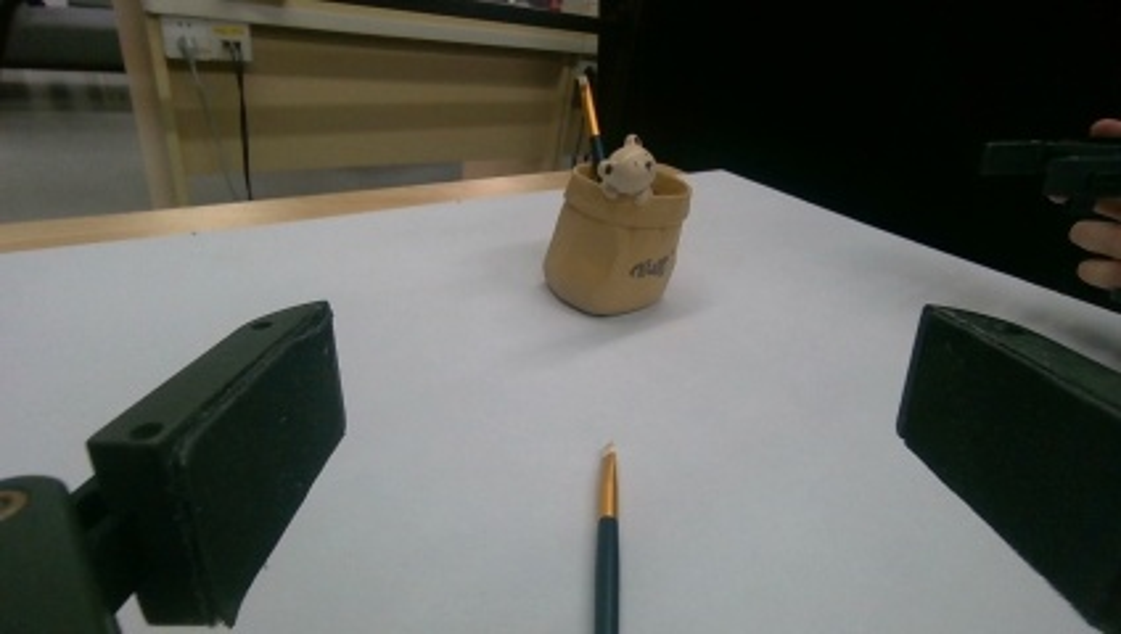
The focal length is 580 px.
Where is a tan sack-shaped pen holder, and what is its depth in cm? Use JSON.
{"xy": [617, 233], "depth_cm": 32.8}
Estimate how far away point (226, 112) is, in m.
1.388
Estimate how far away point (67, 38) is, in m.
2.846
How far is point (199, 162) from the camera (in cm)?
141.1
